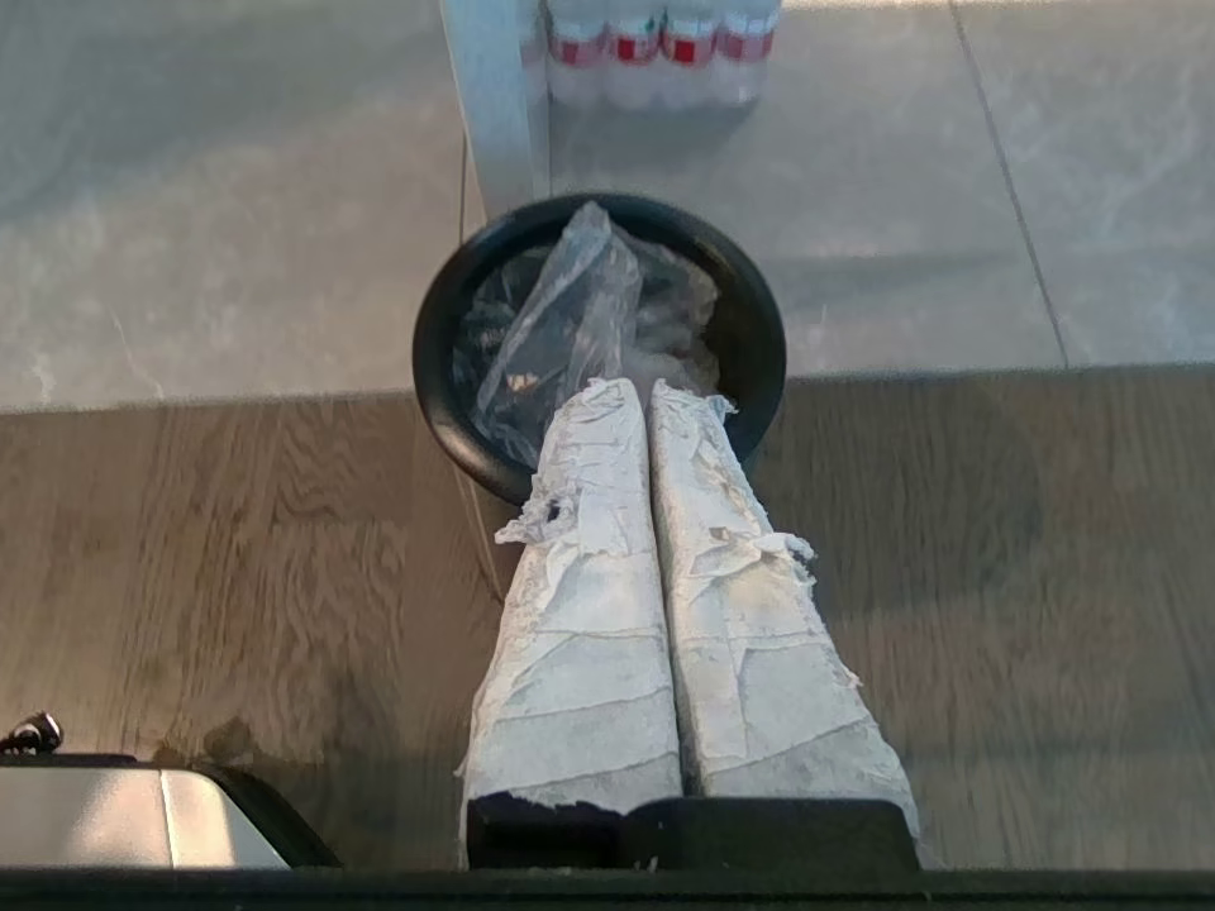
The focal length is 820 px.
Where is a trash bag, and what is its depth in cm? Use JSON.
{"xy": [609, 320], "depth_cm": 43.6}
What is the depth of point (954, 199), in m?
0.905
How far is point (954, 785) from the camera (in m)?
0.677
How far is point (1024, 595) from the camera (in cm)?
73.4
